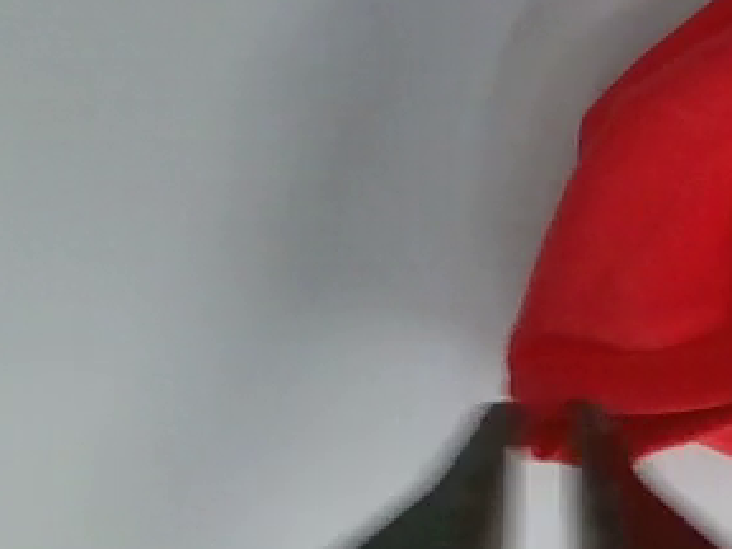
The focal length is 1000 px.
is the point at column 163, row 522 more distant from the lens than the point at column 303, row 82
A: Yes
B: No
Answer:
A
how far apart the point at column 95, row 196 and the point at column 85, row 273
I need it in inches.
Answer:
0.5 inches
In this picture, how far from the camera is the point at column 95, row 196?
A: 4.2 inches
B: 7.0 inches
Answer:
B
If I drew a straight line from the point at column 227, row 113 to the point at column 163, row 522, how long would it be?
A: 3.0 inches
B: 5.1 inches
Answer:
A
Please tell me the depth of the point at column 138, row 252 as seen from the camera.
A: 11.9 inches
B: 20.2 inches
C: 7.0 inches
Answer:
C
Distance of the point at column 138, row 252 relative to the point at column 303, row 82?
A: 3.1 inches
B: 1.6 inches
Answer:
B
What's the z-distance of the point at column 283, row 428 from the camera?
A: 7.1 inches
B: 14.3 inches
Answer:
A
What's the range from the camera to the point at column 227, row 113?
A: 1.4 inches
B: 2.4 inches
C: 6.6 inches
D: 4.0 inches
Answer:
C
